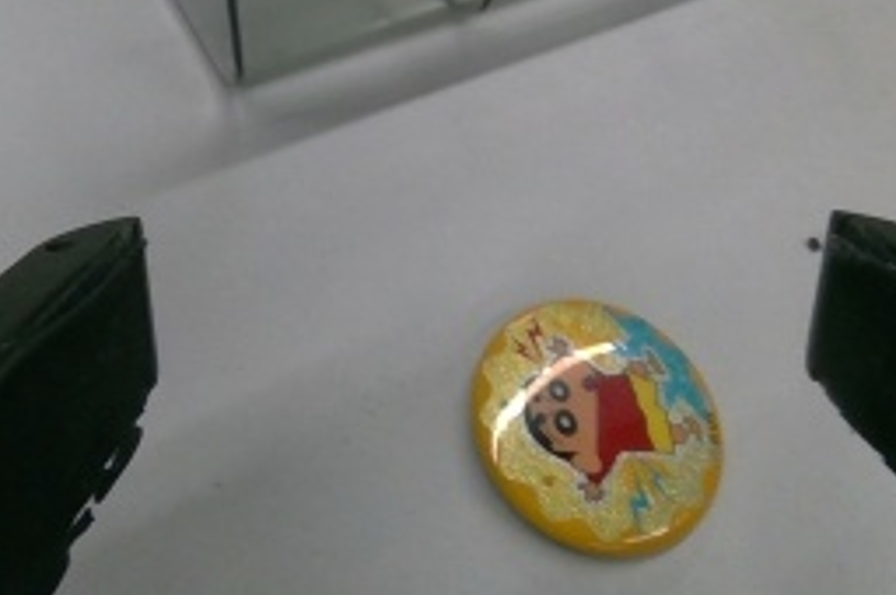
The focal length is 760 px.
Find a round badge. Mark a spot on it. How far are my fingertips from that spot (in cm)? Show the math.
Where the fingertips would meet: at (467, 253), depth ≈ 11.4 cm
Round badge: at (596, 414), depth ≈ 13.0 cm
Ahead = object depth - fingertip depth = 13.0 - 11.4 = 1.6 cm
Right of the fingertips ≈ 2.3 cm
Down from the fingertips ≈ 2.9 cm
Total distance = sqrt(ahead^2 + right^2 + down^2) = sqrt(1.6^2 + 2.3^2 + 2.9^2) = 4.0 cm
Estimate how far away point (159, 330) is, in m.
0.136
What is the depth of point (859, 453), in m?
0.136
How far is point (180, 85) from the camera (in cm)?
17.0
